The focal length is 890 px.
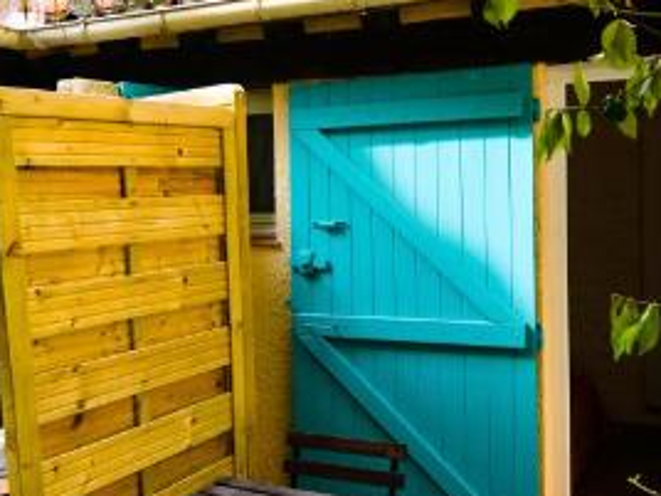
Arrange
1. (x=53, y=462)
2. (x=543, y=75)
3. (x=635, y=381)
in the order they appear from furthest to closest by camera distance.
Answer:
(x=635, y=381) → (x=543, y=75) → (x=53, y=462)

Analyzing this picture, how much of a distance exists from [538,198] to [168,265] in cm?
175

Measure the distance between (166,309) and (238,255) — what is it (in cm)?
50

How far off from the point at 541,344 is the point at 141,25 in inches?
93.2

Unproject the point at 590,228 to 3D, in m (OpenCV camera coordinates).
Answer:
(1.99, -0.15, 6.90)

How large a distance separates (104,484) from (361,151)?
213 centimetres

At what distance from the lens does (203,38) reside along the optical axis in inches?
171

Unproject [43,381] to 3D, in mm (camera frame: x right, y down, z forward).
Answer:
(-814, 376, 2513)

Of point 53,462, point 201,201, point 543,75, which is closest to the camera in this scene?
point 53,462

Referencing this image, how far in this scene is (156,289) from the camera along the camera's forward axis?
3.01 m

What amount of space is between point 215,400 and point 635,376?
14.5ft

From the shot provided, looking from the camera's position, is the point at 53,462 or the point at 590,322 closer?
the point at 53,462

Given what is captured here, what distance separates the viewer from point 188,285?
3196 mm

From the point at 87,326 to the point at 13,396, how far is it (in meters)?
0.34

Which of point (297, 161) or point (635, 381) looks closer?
point (297, 161)

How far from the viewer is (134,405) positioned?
292 centimetres

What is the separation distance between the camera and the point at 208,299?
3319 millimetres

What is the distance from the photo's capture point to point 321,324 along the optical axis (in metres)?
4.46

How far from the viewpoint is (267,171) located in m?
4.88

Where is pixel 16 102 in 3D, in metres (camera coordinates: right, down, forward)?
(-0.86, -0.40, 2.40)

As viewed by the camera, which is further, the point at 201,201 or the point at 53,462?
the point at 201,201

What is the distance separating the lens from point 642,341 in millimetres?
1031

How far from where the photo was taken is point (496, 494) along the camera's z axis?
4128 mm
